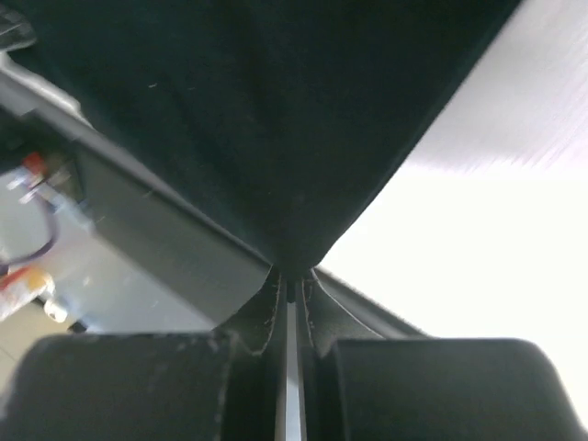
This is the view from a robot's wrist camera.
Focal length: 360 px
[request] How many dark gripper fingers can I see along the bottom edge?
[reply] Two fingers
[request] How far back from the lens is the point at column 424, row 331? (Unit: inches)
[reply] about 8.8in
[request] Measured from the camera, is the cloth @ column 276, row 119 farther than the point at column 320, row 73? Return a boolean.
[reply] true
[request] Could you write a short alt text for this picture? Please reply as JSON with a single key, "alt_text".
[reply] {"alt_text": "A gripper's view of dark fabric above a bright white surface, with blurry clutter off to the left."}
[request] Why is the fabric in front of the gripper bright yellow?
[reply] It isn't yellow; the fabric is a very dark, blackish green.
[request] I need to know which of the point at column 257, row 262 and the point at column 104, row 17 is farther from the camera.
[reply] the point at column 257, row 262
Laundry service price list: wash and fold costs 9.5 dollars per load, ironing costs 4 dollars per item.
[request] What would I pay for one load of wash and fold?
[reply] One load of wash and fold costs 9.5 dollars.
